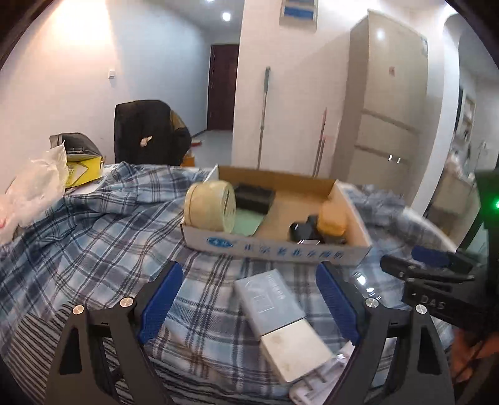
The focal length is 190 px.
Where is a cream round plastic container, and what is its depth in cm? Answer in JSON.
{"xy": [210, 201], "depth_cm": 20.9}
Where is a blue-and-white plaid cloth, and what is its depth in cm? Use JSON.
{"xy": [99, 245], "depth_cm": 21.3}
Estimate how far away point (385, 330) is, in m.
0.048
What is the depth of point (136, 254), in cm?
21.6
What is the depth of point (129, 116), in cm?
109.7
